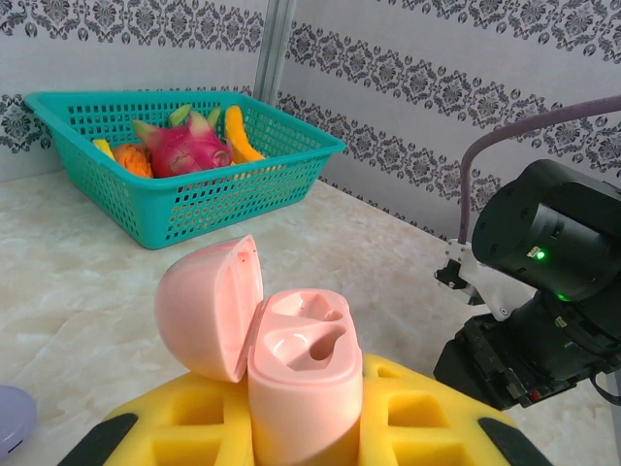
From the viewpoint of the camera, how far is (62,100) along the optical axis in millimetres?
472

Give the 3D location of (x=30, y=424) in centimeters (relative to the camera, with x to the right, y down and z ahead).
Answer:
(-17.2, 11.8, 23.7)

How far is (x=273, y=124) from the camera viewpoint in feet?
2.13

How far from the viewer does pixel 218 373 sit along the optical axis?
6.4cm

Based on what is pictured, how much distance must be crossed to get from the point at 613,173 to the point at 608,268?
44.6cm

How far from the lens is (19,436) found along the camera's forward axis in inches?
9.02

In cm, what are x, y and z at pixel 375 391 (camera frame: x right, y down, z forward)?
(1.3, 2.8, 6.9)

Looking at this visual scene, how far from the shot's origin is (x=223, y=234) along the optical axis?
48.7 centimetres

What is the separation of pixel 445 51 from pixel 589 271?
0.51m

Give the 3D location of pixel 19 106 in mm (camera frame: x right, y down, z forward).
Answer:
(-338, -154, 449)

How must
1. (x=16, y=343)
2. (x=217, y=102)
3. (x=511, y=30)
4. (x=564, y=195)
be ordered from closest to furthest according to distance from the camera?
(x=564, y=195), (x=16, y=343), (x=511, y=30), (x=217, y=102)

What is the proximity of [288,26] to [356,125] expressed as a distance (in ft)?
0.75

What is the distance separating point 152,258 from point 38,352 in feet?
0.48

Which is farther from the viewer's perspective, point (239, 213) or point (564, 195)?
point (239, 213)

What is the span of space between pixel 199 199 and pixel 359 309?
0.21 meters

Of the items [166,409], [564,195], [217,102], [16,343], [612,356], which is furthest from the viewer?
[217,102]

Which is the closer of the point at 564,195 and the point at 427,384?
the point at 427,384

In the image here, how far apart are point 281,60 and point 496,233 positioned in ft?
2.13

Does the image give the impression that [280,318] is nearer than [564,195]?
Yes

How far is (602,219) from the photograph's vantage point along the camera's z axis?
203 millimetres

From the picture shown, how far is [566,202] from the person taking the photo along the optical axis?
0.662 feet

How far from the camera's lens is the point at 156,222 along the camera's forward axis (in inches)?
15.49

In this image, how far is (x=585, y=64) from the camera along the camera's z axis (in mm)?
518
